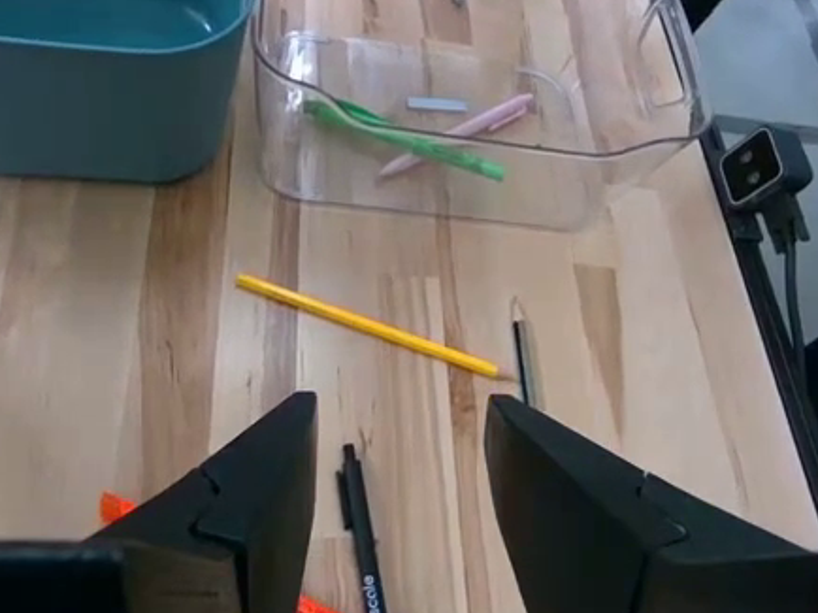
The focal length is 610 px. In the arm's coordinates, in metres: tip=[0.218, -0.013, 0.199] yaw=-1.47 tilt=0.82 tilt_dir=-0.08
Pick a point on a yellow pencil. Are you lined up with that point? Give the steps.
Yellow pencil: at (372, 327)
Spot straight below the gripper: (298, 548)
Offset right in the picture ~ 0.037 m
Offset up in the picture ~ 0.122 m
Picture right, in the arm's axes = (cos(yaw), sin(yaw)) = (cos(-1.47), sin(-1.47)) = (0.101, -0.995)
Picture up, in the arm's axes = (-sin(yaw), cos(yaw)) = (0.995, 0.101)
Move = offset right * picture right + offset up * picture up = 0.037 * (0.101, -0.995) + 0.122 * (0.995, 0.101) = (0.125, -0.024) m
Goal = tip + move = (0.218, -0.013) + (0.125, -0.024) = (0.343, -0.037) m
Distance to move = sqrt(0.125**2 + (-0.024)**2) = 0.127 m
Lined up (within 0.02 m)? 0.127 >= 0.02, so no
